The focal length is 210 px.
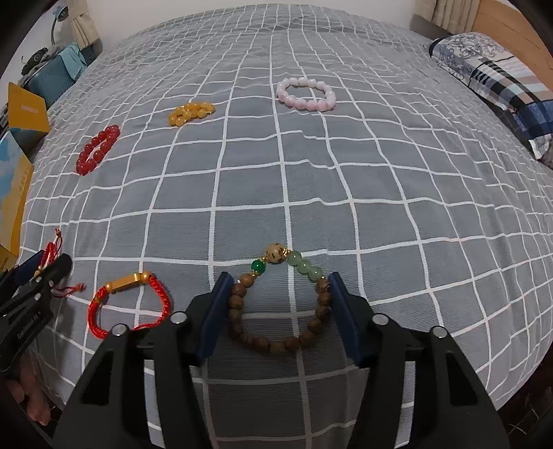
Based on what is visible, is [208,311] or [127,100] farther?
[127,100]

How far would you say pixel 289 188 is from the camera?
0.487ft

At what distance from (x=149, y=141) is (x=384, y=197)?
225mm

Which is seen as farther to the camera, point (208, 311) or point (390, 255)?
point (390, 255)

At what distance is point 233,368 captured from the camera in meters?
0.089

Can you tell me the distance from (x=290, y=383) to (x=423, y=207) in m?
0.158

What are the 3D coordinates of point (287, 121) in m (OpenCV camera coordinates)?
(0.005, -0.099, 0.186)

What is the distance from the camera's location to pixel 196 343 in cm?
6.4

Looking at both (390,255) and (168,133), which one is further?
(168,133)

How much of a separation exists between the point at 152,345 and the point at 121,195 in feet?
0.470

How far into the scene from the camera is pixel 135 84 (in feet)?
0.920

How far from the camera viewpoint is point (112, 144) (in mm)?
179

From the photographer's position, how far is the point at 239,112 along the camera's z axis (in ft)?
0.635

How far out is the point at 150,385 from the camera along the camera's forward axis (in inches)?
2.99

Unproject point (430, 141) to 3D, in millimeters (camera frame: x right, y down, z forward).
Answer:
(170, -96, 187)

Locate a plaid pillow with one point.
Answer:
(501, 79)

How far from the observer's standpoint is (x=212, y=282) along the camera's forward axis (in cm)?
11.4

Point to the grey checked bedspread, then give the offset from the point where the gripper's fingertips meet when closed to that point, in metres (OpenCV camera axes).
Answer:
(277, 180), offset (-0.005, -0.069, 0.022)

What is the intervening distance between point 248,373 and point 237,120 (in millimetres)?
204

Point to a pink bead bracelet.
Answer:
[306,93]
